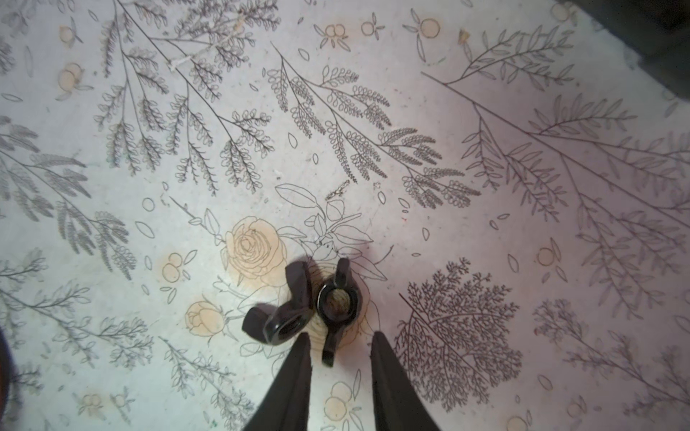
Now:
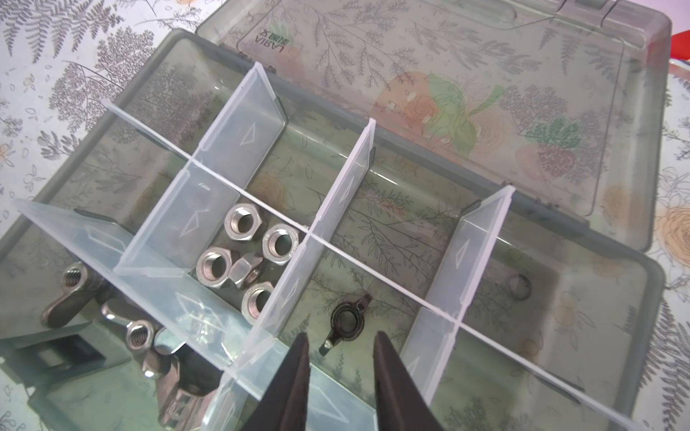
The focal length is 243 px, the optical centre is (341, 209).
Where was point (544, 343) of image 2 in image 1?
out of view
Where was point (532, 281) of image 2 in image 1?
out of view
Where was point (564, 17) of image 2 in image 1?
out of view
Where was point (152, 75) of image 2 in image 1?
out of view
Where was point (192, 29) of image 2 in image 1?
out of view
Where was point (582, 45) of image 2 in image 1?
out of view
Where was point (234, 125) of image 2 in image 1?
out of view
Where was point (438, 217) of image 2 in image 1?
out of view
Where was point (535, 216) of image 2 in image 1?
out of view
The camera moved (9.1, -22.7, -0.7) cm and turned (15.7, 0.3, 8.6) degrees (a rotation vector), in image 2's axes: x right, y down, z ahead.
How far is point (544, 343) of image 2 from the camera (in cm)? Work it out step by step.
Match in image 1: out of view, so can't triangulate
Estimated depth ~ 14.7 cm
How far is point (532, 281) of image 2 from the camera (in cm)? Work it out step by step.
Match in image 1: out of view, so can't triangulate
Estimated depth ~ 15.3 cm
